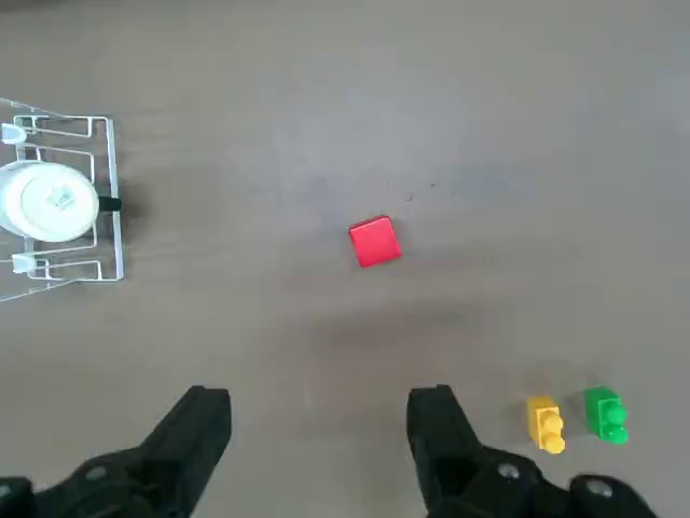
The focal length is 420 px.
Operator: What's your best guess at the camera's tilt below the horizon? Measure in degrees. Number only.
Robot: 82
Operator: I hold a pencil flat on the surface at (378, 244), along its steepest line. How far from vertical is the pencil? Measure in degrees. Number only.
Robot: 87
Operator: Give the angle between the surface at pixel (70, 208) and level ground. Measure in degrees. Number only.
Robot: 44
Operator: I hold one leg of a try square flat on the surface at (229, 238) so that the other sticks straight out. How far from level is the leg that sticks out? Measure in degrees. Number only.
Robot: 90
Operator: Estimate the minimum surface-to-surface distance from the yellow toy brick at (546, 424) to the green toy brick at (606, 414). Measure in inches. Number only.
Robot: 2
